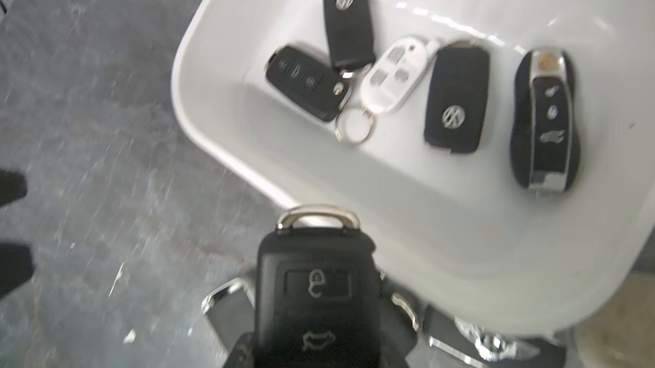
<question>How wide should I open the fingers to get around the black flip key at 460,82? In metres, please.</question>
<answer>The span of the black flip key at 460,82 from edge to edge is 0.033 metres.</answer>
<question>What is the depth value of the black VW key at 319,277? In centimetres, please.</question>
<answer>From the viewpoint of this photo, the black VW key at 319,277 is 7.8 centimetres away.</answer>
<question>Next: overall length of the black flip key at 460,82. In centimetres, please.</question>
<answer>The maximum extent of the black flip key at 460,82 is roughly 6.4 centimetres.</answer>
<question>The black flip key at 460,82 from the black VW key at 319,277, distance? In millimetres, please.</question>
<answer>Taking depth into account, the black flip key at 460,82 and the black VW key at 319,277 are 163 millimetres apart.</answer>
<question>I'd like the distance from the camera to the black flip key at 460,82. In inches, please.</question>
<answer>The distance between the lens and the black flip key at 460,82 is 7.7 inches.</answer>
